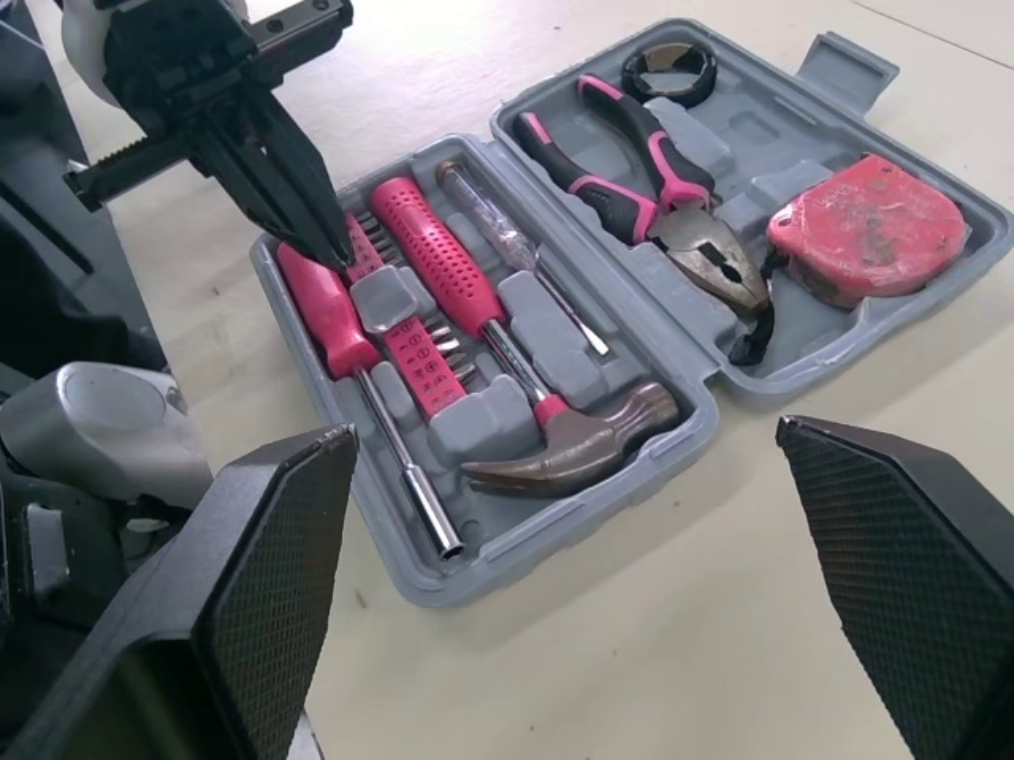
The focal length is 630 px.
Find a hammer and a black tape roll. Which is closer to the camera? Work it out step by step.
Hammer: at (587, 450), depth ≈ 20.4 cm
Black tape roll: at (670, 56), depth ≈ 31.3 cm
Comparison: 20.4 < 31.3
Answer: hammer
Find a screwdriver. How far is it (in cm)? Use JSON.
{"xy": [322, 300], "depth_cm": 26.3}
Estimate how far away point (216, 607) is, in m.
0.06
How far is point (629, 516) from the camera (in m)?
0.21
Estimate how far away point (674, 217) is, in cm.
25.1
